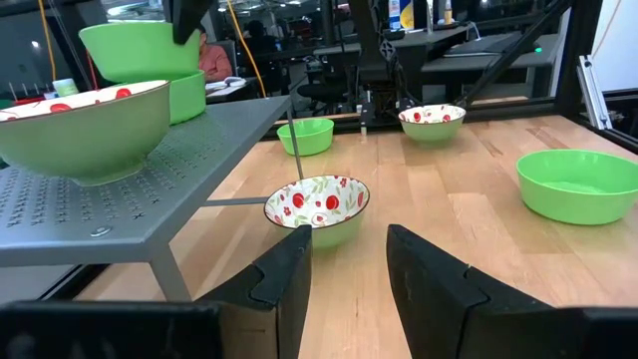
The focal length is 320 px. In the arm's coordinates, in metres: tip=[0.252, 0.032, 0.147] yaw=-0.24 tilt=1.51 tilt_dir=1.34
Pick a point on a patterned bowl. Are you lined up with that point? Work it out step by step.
Patterned bowl: at (322, 200)
Spot straight below the gripper: below the picture
Error right in the picture ≈ -0.028 m
Error up in the picture ≈ 0.290 m
Picture right, in the arm's axes = (cos(yaw), sin(yaw)) = (cos(-0.24), sin(-0.24)) = (0.971, -0.238)
Picture up, in the arm's axes = (-sin(yaw), cos(yaw)) = (0.238, 0.971)
Move = error right × picture right + error up × picture up = -0.028 × (0.971, -0.238) + 0.290 × (0.238, 0.971) = (0.042, 0.288) m
New position = tip + move = (0.252, 0.032) + (0.042, 0.288) = (0.294, 0.320) m
Length of the move = √(0.042² + 0.288²) = 0.291 m
Lined up (within 0.02 m)? 0.291 ≥ 0.02, so no
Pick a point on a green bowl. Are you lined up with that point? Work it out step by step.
Green bowl: at (579, 183)
Spot straight below the gripper: below the picture
Error right in the picture ≈ 0.303 m
Error up in the picture ≈ 0.284 m
Picture right, in the arm's axes = (cos(yaw), sin(yaw)) = (cos(-0.24), sin(-0.24)) = (0.971, -0.238)
Picture up, in the arm's axes = (-sin(yaw), cos(yaw)) = (0.238, 0.971)
Move = error right × picture right + error up × picture up = 0.303 × (0.971, -0.238) + 0.284 × (0.238, 0.971) = (0.362, 0.204) m
New position = tip + move = (0.252, 0.032) + (0.362, 0.204) = (0.614, 0.236) m
Length of the move = √(0.362² + 0.204²) = 0.416 m
Lined up (within 0.02 m)? 0.416 ≥ 0.02, so no
